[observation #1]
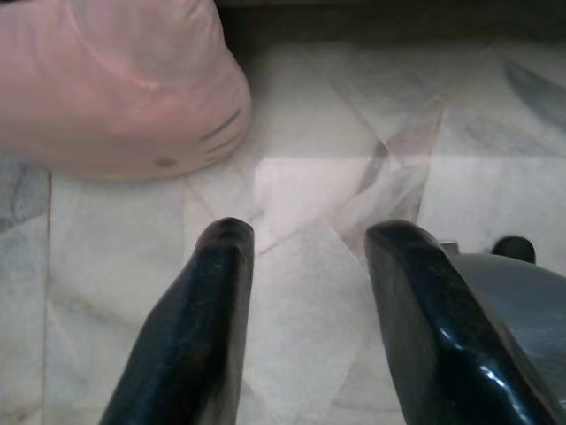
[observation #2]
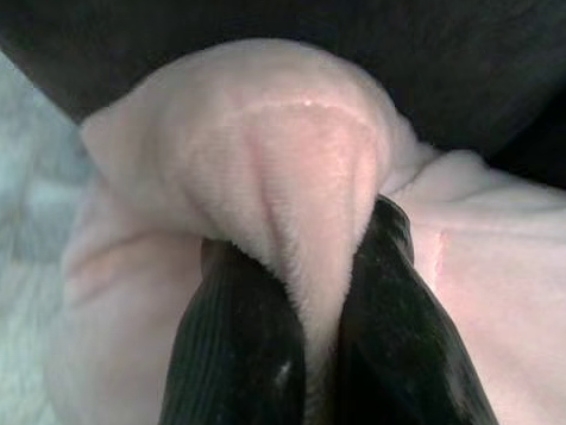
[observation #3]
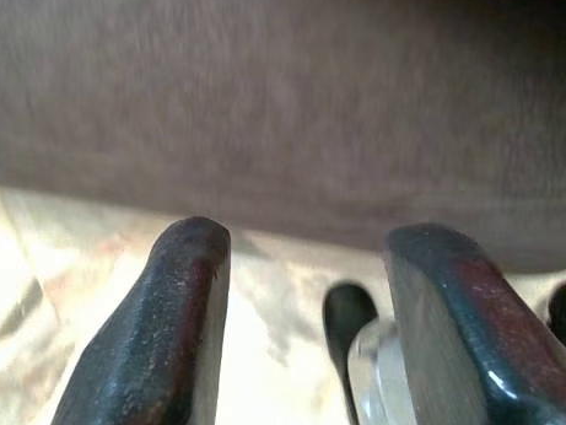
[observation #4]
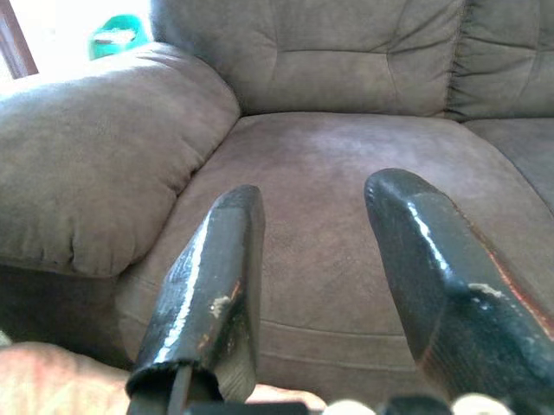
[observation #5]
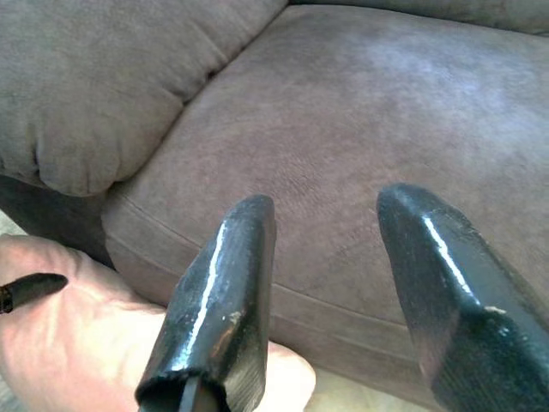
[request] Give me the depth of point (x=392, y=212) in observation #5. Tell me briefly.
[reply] Roughly 3.5 in from the viewpoint.
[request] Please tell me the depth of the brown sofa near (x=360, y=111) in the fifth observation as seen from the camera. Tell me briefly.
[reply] Approximately 13.5 in.
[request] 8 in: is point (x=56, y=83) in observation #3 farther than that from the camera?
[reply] Yes
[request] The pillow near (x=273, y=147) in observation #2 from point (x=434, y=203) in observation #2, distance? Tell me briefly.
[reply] Around 3.4 in, point to point.
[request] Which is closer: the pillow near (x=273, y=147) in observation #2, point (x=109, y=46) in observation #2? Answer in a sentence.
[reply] The pillow near (x=273, y=147) in observation #2 is closer.
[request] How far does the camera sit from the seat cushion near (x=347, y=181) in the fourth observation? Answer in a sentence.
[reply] The seat cushion near (x=347, y=181) in the fourth observation sits about 17.7 in away.
